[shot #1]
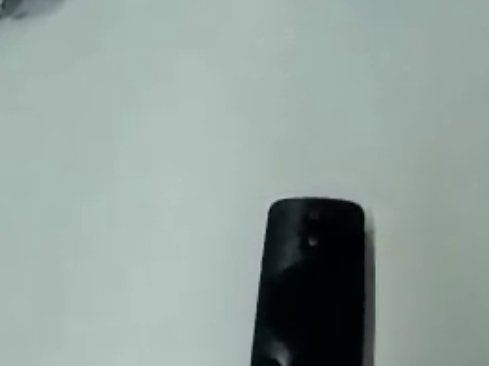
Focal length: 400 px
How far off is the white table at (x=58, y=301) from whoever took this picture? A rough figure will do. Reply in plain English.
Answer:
Its depth is about 0.16 m.
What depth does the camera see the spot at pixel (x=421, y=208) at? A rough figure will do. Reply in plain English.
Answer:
Close to 0.15 m.
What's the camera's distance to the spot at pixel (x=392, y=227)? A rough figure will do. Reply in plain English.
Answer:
Roughly 0.15 m.
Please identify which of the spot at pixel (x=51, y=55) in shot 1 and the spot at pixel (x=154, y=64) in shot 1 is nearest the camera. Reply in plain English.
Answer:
It looks like the spot at pixel (x=154, y=64) in shot 1 is nearer.
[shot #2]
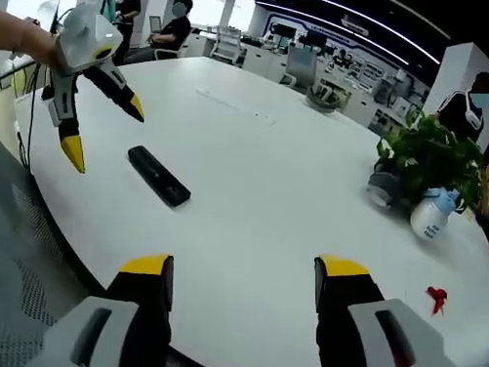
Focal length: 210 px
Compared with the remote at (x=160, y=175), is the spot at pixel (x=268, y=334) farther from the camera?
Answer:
no
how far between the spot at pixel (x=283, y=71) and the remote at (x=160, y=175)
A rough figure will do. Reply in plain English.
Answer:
Looks like 2.59 m.
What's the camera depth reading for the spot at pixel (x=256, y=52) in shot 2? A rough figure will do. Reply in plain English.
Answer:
Roughly 2.44 m from the viewpoint.
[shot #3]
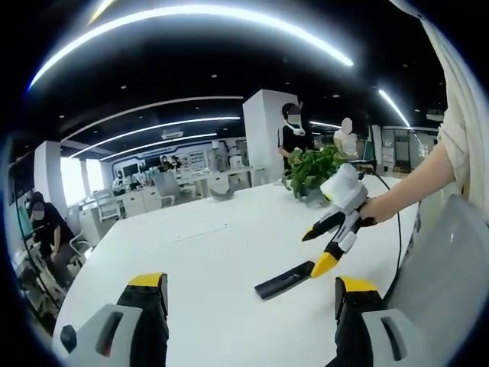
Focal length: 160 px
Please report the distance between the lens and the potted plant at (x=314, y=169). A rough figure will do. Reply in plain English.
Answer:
Somewhere near 0.76 m.
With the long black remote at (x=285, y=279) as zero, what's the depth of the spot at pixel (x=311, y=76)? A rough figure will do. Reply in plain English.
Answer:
It's 2.09 m farther away.
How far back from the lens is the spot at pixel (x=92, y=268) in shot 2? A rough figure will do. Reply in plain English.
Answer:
0.18 m or so.
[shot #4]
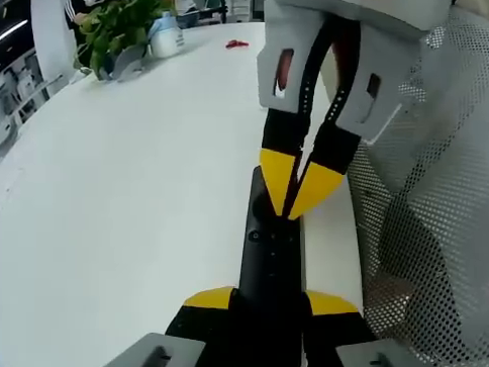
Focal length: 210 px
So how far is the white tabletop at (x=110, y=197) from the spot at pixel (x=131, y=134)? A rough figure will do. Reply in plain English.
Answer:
0.11 m
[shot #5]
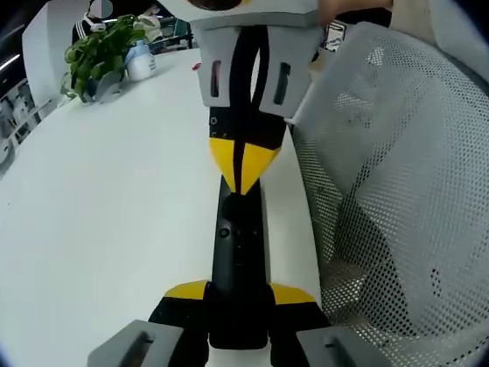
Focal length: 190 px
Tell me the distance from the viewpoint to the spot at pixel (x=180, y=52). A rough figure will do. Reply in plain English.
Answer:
Around 1.00 m.
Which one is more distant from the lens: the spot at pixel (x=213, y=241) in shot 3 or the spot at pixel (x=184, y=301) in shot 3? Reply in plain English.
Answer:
the spot at pixel (x=213, y=241) in shot 3
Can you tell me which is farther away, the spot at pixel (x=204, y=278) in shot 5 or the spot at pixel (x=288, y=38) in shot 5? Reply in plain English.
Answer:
It would be the spot at pixel (x=204, y=278) in shot 5.
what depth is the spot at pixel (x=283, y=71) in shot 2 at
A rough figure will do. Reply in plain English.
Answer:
Around 2.36 m.
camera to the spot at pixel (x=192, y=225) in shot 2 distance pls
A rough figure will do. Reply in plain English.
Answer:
Roughly 0.28 m.
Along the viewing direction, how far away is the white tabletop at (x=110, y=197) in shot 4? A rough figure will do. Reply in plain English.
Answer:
Roughly 0.19 m.
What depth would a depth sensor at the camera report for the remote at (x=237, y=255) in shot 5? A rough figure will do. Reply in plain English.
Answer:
0.12 m.
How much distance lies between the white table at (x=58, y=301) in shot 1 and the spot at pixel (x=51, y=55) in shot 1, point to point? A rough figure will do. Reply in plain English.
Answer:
~0.24 m
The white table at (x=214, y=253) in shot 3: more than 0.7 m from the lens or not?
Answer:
no
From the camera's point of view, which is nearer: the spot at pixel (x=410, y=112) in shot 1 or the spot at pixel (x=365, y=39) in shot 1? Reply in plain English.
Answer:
The spot at pixel (x=410, y=112) in shot 1 is nearer.
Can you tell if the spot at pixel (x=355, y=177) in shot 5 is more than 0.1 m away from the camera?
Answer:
yes
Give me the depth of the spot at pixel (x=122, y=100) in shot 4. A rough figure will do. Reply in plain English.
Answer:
Looks like 0.36 m.
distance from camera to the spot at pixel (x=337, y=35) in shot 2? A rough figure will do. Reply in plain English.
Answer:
Around 4.23 m.
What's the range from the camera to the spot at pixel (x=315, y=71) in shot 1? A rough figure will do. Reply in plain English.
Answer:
Depth: 0.22 m.
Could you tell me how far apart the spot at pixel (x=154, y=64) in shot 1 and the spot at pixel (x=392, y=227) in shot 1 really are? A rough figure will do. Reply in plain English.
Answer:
They're about 0.18 m apart.
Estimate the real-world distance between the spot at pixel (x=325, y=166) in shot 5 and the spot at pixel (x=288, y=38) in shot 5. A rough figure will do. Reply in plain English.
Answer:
Approximately 0.15 m.
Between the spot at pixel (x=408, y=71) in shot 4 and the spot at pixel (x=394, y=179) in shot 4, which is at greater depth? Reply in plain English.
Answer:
Farther: the spot at pixel (x=394, y=179) in shot 4
